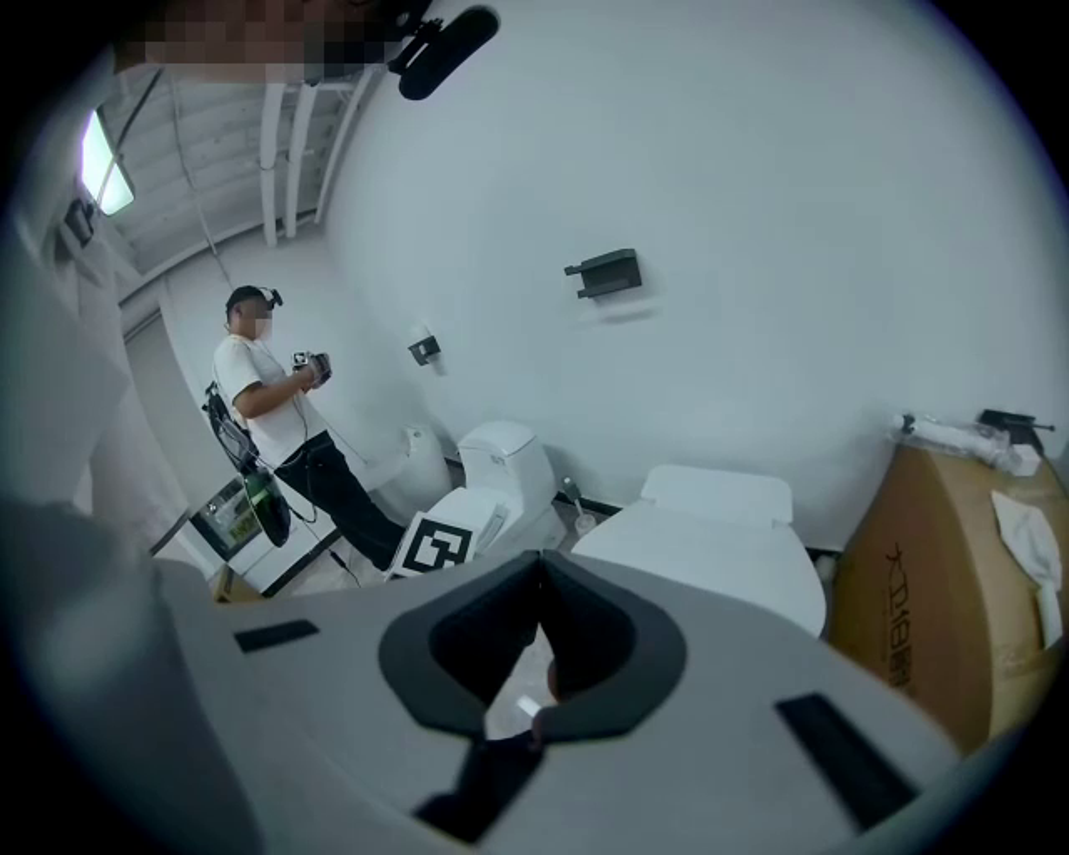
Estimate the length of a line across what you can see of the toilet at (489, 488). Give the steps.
Actual span ~ 45.8 cm
Edge pixels: (451, 492), (556, 482)
Span in the image = sqrt((556 - 451)**2 + (492 - 482)**2) = 105 px
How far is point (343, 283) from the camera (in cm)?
165.8
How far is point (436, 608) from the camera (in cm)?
6.0
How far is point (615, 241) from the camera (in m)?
0.55
